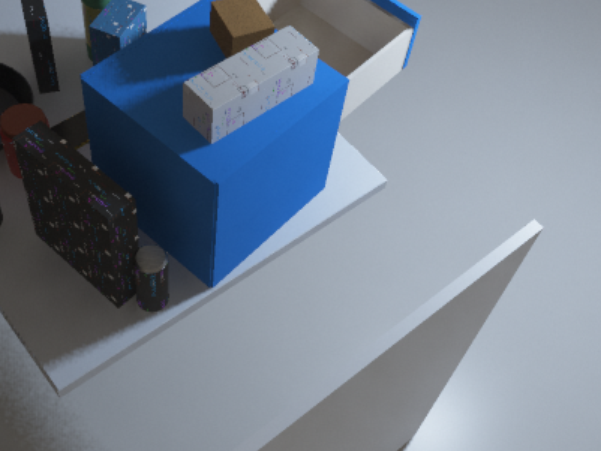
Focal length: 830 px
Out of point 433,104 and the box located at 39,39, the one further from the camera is point 433,104.
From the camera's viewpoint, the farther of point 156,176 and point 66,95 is point 66,95.
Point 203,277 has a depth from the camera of 141 cm.
